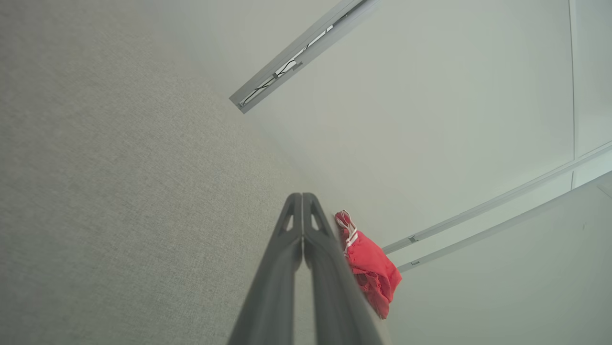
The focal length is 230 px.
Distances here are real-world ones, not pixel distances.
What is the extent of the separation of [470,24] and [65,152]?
0.812 m

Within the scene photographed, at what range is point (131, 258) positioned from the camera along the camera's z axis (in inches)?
6.52

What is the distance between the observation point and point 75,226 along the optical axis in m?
0.146

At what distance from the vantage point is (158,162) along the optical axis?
0.734ft

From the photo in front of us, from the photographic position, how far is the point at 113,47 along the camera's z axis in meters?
0.250

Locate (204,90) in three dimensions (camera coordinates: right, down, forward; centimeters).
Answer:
(-16.7, -15.4, 37.8)

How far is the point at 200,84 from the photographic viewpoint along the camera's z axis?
38.1 cm

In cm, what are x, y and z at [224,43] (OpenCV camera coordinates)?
(-22.8, -38.9, 63.4)

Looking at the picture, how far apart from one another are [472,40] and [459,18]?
0.064 m

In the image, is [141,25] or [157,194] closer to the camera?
[157,194]

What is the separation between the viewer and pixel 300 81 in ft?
2.162

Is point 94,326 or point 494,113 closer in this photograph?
point 94,326

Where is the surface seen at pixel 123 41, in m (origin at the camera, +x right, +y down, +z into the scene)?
(-0.223, -0.175, 0.272)

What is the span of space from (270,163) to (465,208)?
2.296ft

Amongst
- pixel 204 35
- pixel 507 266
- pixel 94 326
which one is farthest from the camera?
pixel 507 266

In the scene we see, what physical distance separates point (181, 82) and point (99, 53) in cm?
11.0

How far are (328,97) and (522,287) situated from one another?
982 millimetres

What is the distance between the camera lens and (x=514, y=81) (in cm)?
60.6

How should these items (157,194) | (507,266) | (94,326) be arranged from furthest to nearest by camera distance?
(507,266)
(157,194)
(94,326)

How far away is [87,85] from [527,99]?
0.921 metres

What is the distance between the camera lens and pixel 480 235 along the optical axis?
2.698ft

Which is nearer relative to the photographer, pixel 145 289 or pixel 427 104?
pixel 145 289

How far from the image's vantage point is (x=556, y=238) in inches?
29.64
